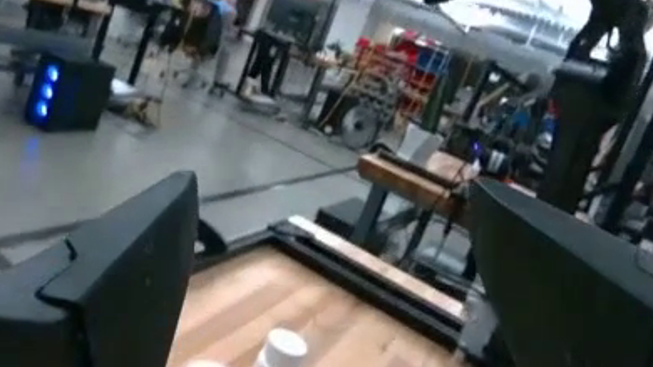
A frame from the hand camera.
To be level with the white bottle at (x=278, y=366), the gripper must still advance 26.1 cm.
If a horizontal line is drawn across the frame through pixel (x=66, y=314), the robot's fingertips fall above it.
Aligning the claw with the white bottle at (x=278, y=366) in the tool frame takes 2.2 cm to the left and 30.7 cm down.
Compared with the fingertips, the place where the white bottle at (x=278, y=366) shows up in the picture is lower.
